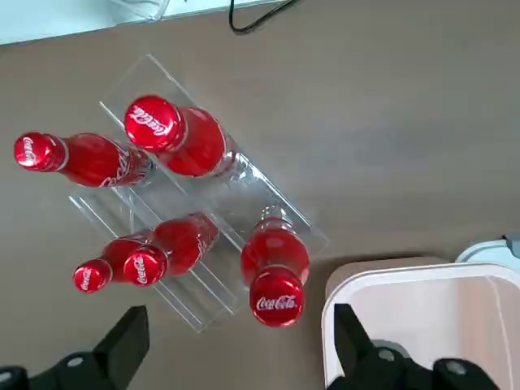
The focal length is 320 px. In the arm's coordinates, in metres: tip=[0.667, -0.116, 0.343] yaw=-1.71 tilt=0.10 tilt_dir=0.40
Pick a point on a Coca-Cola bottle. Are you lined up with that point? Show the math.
Coca-Cola bottle: at (275, 271)
Spot straight below the gripper: (244, 302)
Error right in the image ≈ 0.015 m
Error up in the image ≈ 0.014 m
Image right, in the arm's axes = (cos(yaw), sin(yaw)) = (cos(-1.71), sin(-1.71)) = (-0.139, -0.990)
Image up, in the arm's axes = (-sin(yaw), cos(yaw)) = (0.990, -0.139)
Move = error right × image right + error up × image up = 0.015 × (-0.139, -0.990) + 0.014 × (0.990, -0.139) = (0.012, -0.017) m
Goal = tip + move = (0.667, -0.116) + (0.012, -0.017) = (0.679, -0.133) m
Length of the move = √(0.012² + (-0.017)²) = 0.021 m
Lined up (within 0.02 m)? 0.021 ≥ 0.02, so no
